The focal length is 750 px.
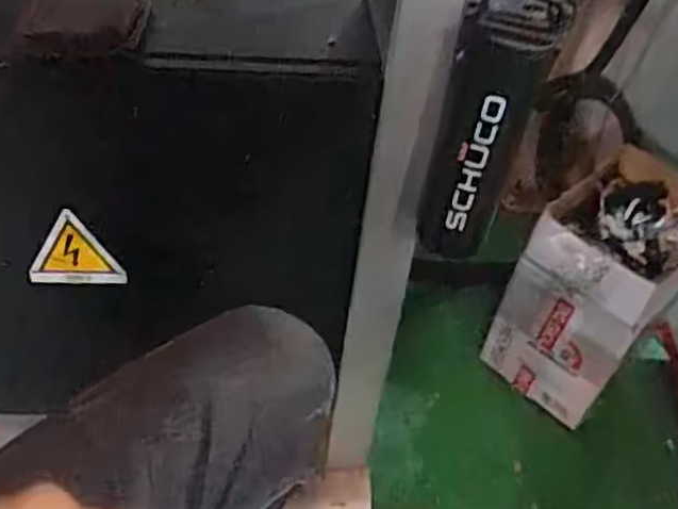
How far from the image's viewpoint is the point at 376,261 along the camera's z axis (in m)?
0.921

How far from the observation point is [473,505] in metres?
1.270

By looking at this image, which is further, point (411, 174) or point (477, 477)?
point (477, 477)

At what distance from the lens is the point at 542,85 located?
163.8cm

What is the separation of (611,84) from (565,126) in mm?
129

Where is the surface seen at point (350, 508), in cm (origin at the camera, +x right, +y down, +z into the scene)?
(1.7, 36.7, 109.0)

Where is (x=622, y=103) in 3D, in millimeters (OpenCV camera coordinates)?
(608, -324, 1633)

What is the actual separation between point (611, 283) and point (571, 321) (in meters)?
0.124

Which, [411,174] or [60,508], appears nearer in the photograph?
[60,508]

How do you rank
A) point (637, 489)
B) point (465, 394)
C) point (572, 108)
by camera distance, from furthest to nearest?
point (572, 108)
point (465, 394)
point (637, 489)

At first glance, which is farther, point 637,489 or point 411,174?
point 637,489

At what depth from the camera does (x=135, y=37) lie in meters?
0.647

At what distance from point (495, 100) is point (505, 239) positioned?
4.050 feet

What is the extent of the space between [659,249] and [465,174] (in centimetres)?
67.5

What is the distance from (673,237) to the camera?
4.004 feet

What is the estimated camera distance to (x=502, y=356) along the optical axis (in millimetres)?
1389

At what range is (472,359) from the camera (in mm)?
1467

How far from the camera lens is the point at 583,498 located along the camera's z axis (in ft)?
4.369

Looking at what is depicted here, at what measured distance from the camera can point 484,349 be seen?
1433mm

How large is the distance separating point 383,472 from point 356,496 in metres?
0.279

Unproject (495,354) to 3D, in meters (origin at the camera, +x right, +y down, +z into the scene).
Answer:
(0.290, 0.185, 1.406)

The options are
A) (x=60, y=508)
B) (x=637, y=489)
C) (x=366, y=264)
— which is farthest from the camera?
(x=637, y=489)

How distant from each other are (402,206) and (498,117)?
0.751 feet
